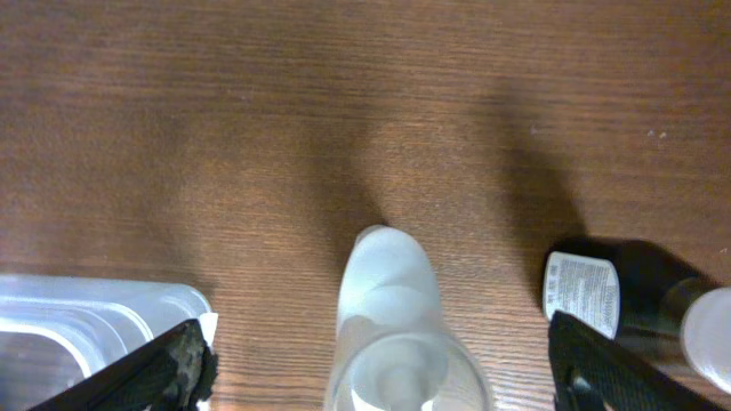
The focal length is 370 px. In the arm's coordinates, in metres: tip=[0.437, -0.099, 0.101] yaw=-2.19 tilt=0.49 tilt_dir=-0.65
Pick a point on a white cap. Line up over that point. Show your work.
White cap: pixel (706, 320)
Spot straight below the gripper: (359, 280)
Offset right in the picture ~ 0.101 m
Offset up in the picture ~ 0.002 m
Picture right, in the arm's axes = (cos(yaw), sin(yaw)) = (cos(-2.19), sin(-2.19)) = (-0.580, -0.814)
Picture up, in the arm's axes = (-sin(yaw), cos(yaw)) = (0.814, -0.580)
Move = offset right * picture right + offset up * picture up = 0.101 * (-0.580, -0.814) + 0.002 * (0.814, -0.580) = (-0.057, -0.083) m
New position = tip + move = (0.437, -0.099) + (-0.057, -0.083) = (0.380, -0.182) m
Length of the move = sqrt((-0.057)**2 + (-0.083)**2) = 0.101 m
Already lined up (within 0.02 m)? 0.101 >= 0.02, so no
